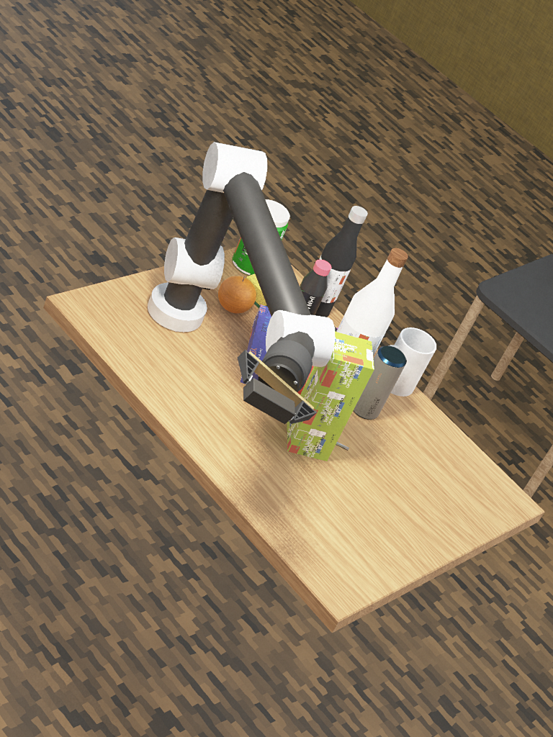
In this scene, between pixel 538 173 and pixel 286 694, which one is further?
pixel 538 173

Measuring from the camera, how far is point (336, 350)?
7.410ft

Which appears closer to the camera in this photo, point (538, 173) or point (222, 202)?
point (222, 202)

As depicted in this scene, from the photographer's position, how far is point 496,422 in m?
4.038

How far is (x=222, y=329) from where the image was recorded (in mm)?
2553

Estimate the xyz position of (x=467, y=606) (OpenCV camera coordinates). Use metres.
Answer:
(0.460, 0.572, 3.456)

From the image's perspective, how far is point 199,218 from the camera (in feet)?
7.798

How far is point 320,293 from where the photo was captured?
2.579 meters

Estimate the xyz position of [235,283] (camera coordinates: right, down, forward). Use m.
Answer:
(-0.073, -0.152, 2.563)

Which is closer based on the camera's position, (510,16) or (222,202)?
(222,202)

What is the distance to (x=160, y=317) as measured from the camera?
2489mm

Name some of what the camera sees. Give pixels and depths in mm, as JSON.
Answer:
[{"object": "block", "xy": [268, 401], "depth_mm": 2016}, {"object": "mug", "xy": [415, 358], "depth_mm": 2526}]

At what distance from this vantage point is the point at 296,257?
4.312 meters

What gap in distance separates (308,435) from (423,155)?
2.876 meters

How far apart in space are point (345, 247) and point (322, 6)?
332.9cm

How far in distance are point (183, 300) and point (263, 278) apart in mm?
298

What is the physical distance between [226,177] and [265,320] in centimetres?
34.7

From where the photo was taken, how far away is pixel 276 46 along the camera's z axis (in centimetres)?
528.7
